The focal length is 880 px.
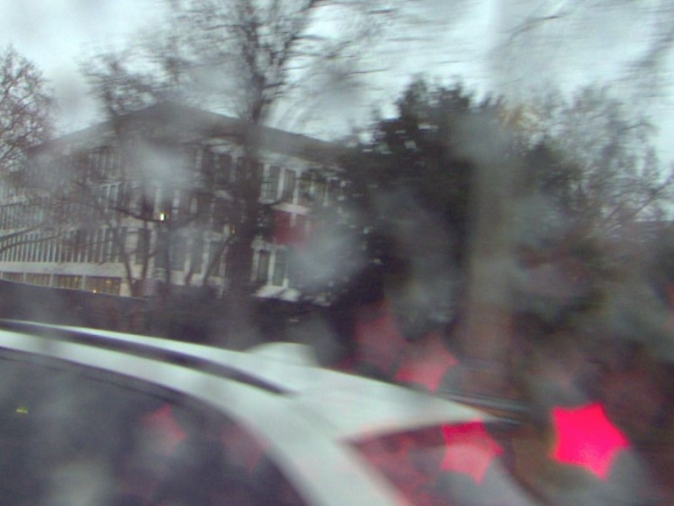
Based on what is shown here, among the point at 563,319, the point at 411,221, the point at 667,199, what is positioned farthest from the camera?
the point at 667,199

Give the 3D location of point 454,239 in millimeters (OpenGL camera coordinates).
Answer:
(3172, 324, -25869)

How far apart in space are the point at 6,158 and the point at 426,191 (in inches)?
2167

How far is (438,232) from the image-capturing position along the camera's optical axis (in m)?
26.5

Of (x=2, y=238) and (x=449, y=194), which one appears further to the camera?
(x=2, y=238)

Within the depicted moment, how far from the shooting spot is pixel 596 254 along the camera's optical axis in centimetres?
2579

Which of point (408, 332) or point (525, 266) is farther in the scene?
point (525, 266)

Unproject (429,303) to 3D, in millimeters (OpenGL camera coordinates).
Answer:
(2389, -1351, -24616)

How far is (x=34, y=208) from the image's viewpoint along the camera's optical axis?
5969 cm

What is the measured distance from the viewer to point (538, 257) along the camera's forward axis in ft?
82.7

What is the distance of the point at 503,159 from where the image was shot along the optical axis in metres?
7.15

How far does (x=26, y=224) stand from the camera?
62.8 metres

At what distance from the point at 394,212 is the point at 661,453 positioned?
60.8 feet

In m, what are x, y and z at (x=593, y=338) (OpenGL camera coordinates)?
(7.38, -2.51, -27.67)

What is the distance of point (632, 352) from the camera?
2690 cm

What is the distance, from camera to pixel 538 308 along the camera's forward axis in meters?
23.3

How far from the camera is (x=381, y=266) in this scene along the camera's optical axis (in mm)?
26362

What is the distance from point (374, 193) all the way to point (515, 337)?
5.29 m

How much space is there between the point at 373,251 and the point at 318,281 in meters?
1.88

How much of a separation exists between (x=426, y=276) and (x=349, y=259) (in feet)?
10.5

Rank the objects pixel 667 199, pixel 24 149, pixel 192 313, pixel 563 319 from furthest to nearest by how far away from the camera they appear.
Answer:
pixel 24 149, pixel 667 199, pixel 563 319, pixel 192 313

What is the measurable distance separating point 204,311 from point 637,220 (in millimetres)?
23237

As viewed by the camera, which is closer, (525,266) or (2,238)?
(525,266)
